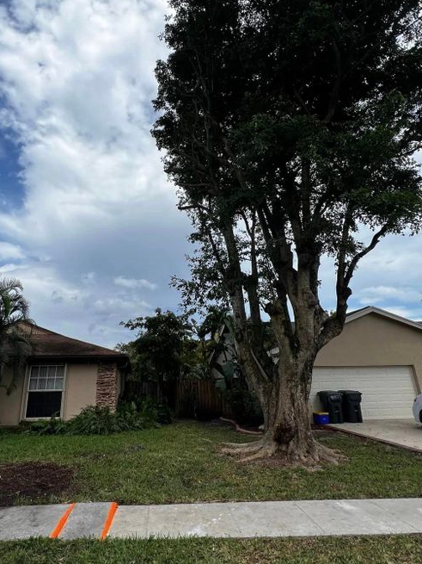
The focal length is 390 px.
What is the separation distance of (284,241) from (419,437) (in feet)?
21.6

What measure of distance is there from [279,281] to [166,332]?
7219mm

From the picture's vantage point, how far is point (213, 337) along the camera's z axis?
18.1 metres

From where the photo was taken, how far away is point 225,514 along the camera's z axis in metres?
5.10

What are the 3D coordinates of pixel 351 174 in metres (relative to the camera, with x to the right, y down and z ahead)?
(2.71, -2.13, 7.75)

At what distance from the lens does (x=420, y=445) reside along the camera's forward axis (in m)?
10.1

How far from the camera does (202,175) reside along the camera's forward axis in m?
11.2

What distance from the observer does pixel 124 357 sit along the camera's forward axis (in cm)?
1345

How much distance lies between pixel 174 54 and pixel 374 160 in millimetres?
6781

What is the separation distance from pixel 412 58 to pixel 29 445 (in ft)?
42.6

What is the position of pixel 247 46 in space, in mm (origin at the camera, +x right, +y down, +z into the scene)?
(866, -5846, 9297)

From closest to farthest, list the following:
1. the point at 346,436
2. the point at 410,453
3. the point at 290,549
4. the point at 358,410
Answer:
1. the point at 290,549
2. the point at 410,453
3. the point at 346,436
4. the point at 358,410

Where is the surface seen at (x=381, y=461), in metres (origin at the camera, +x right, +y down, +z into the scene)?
(3.26, 3.47, 8.26)

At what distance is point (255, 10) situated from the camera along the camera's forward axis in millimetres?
9781

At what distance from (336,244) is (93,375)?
29.5 ft

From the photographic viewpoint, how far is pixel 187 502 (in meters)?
5.53

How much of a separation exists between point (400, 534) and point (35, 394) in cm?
1142

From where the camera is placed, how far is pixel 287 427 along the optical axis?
330 inches

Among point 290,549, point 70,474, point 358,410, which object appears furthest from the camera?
point 358,410

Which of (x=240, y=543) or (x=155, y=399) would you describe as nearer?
(x=240, y=543)

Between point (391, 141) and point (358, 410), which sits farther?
point (358, 410)

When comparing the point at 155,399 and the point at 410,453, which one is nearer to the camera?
the point at 410,453

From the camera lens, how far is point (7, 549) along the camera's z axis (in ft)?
12.8
